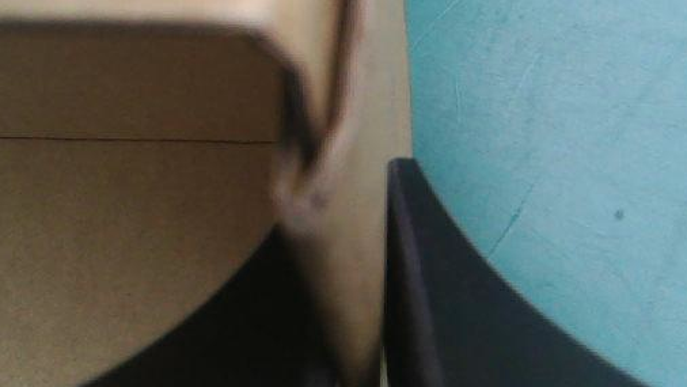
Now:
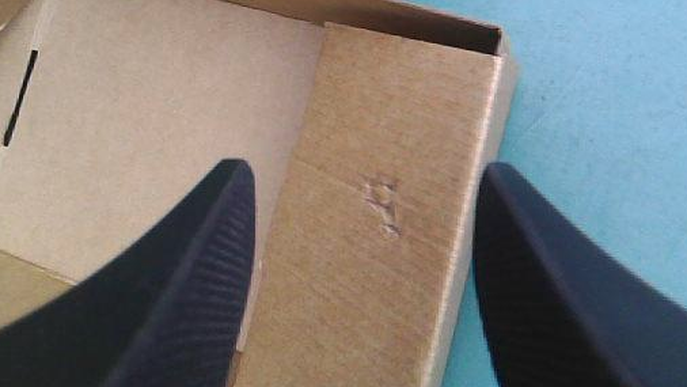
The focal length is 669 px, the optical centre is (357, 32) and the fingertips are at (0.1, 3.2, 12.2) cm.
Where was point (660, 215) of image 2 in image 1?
[600, 98]
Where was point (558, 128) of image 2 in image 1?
[484, 2]
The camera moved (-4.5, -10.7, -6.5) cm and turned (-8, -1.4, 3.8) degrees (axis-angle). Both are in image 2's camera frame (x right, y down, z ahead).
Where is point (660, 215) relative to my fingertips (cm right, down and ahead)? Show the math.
Match in image 1: (600, 98)
Lens distortion: small
Without the rotation = (600, 98) rotated by (8, 1.4, -3.8) degrees = (619, -12)
Shift in y = -12 - 215 = -227 px
Pixels from centre = -12 - 32 = -44 px
Depth = (focal length * move down - pixels from centre * move ahead) / shift = (669 * (-10.7) - (-44) * (-6.5)) / (-227) = (-7158.3 - 286) / (-227) = -7444.3 / (-227) = 32.8 cm
Right of the camera: about 14.7 cm
Down from the camera: about 8.9 cm
From the fingertips = (right, down, depth) - fingertips = (14.7, 8.9, 32.8) - (0.1, 3.2, 12.2) = (14.6, 5.7, 20.6) cm
Between the fingers? no
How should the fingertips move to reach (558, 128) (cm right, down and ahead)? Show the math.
Match in image 1: (484, 2)
Lens distortion: small
Without the rotation = (484, 2) rotated by (8, 1.4, -3.8) degrees = (498, -102)
Shift in y = -102 - 128 = -230 px
Pixels from centre = -102 - 32 = -134 px
Depth = (focal length * move down - pixels from centre * move ahead) / shift = (669 * (-10.7) - (-134) * (-6.5)) / (-230) = (-7158.3 - 871) / (-230) = -8029.3 / (-230) = 34.9 cm
Right of the camera = (x - centre x) * depth / focal length = (558 - 357) * 34.9 / 669 = 10.5 cm
Down from the camera = (y - centre y) * depth / focal length = (128 - 32) * 34.9 / 669 = 5.0 cm
From the fingertips = (right, down, depth) - fingertips = (10.5, 5.0, 34.9) - (0.1, 3.2, 12.2) = (10.4, 1.8, 22.7) cm
Between the fingers? no
